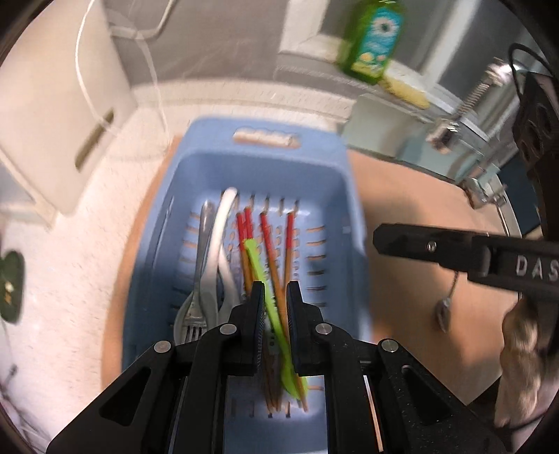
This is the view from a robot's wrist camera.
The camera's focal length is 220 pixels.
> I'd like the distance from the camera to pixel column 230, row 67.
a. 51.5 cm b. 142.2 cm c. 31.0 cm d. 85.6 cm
c. 31.0 cm
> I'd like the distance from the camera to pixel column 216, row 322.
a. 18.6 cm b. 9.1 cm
a. 18.6 cm
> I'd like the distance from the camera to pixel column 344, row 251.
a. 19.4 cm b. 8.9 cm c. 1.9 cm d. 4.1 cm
a. 19.4 cm
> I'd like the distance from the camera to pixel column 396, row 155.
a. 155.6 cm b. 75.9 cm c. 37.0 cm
c. 37.0 cm
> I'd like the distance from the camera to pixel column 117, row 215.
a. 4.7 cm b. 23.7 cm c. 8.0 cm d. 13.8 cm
b. 23.7 cm
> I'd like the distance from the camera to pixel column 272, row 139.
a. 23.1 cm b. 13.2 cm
a. 23.1 cm
